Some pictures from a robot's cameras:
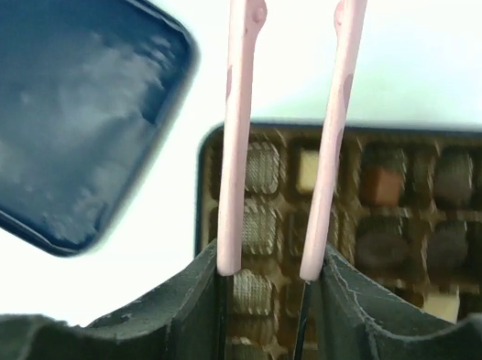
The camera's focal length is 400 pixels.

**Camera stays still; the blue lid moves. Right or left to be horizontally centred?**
right

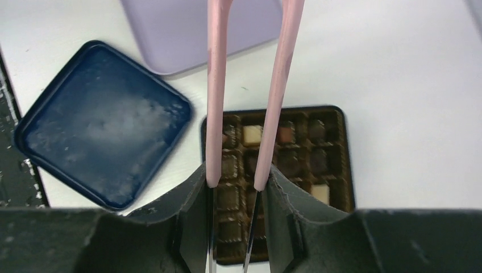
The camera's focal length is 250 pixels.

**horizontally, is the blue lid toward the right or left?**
left

